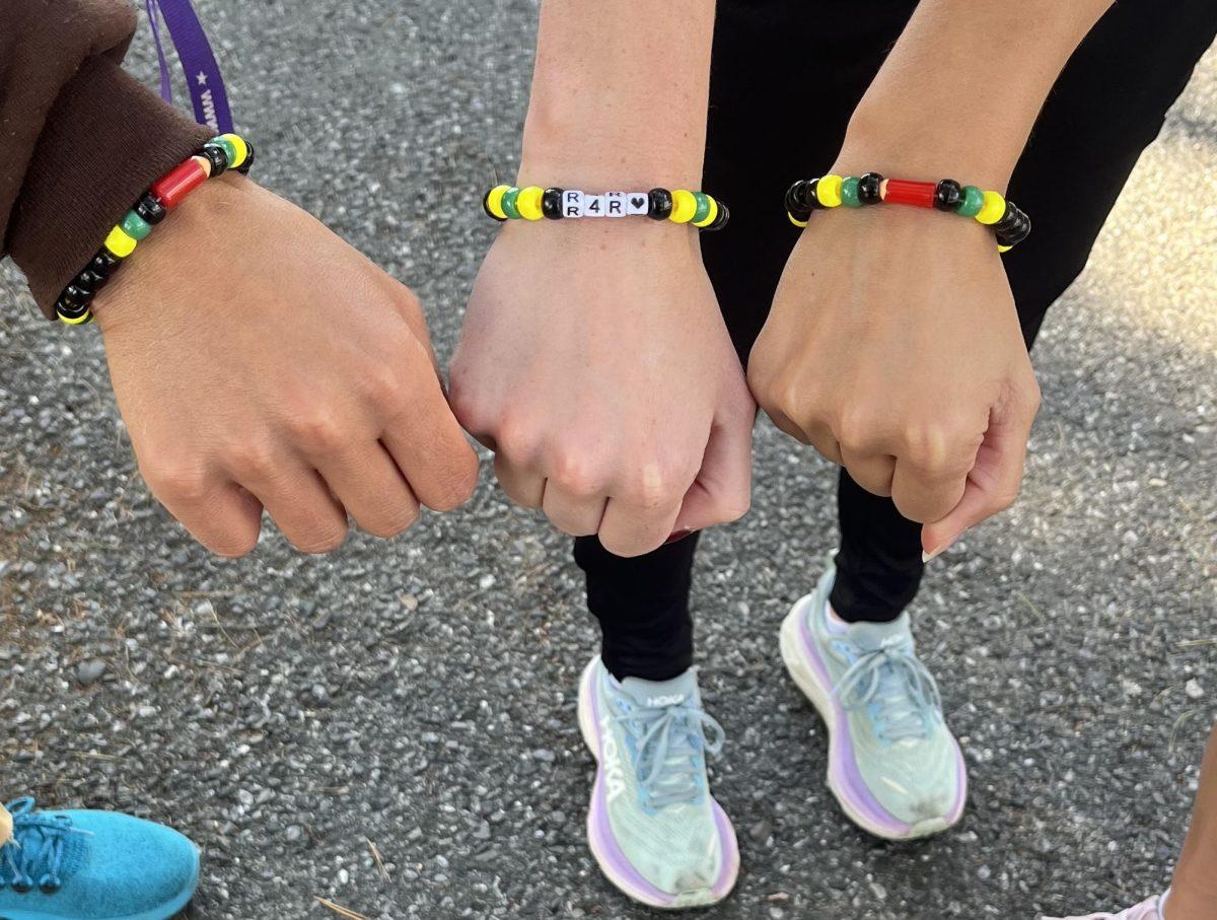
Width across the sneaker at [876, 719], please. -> 0.10 metres
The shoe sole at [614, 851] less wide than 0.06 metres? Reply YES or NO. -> NO
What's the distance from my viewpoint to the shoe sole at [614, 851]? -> 1.29 metres
